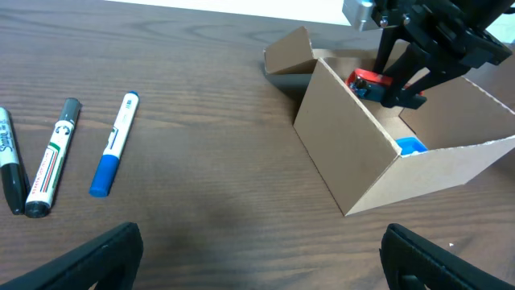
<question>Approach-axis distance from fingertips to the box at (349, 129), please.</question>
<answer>14.8 centimeters</answer>
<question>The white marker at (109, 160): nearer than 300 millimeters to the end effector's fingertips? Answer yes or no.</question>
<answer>yes</answer>
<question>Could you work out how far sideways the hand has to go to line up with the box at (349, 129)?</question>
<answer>right 8.2 centimeters</answer>
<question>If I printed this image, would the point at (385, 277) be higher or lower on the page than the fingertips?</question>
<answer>lower</answer>
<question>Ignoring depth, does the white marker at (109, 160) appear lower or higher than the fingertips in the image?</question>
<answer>higher</answer>
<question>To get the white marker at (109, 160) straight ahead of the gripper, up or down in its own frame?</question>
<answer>down</answer>
